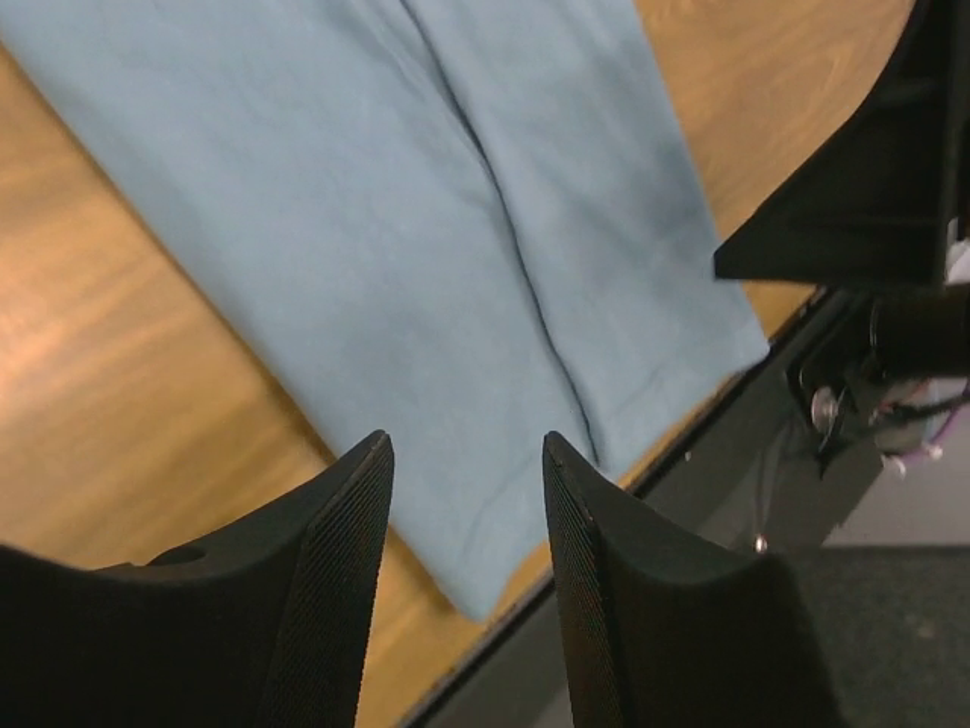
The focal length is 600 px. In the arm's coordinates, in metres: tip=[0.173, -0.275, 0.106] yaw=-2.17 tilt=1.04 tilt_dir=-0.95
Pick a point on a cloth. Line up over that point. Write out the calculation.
Cloth: at (435, 203)
Where the gripper would land: (355, 436)
Gap right in the picture ~ 0.032 m
Gap up in the picture ~ 0.095 m
Picture right, in the arm's axes = (cos(yaw), sin(yaw)) = (cos(-2.17), sin(-2.17)) = (-0.564, -0.826)
Picture up, in the arm's axes = (-sin(yaw), cos(yaw)) = (0.826, -0.564)
Move = gap right * picture right + gap up * picture up = 0.032 * (-0.564, -0.826) + 0.095 * (0.826, -0.564) = (0.060, -0.080) m
Target = tip + move = (0.173, -0.275) + (0.060, -0.080) = (0.233, -0.355) m
Distance to move = sqrt(0.060**2 + (-0.080)**2) = 0.100 m
Lined up before the move (within 0.02 m)? 0.100 >= 0.02, so no
